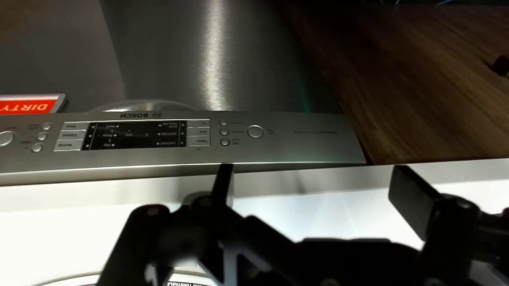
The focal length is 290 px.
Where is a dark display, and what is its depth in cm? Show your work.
Pixel: (122, 134)
Edge pixels: (85, 136), (185, 132)
Apparent size = √((185 − 85)² + (136 − 132)²) = 100 px
Physical size ≈ 11.9 cm
Distance from the camera = focal length × physical size / apparent size = 290 × 11.9 / 100 = 34.5 cm
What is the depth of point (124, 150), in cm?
34.7
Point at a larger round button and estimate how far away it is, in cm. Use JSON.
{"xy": [255, 131], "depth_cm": 38.7}
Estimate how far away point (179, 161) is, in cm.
34.4
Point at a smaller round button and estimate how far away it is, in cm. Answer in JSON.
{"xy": [37, 146], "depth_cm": 34.0}
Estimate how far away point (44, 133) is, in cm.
35.4
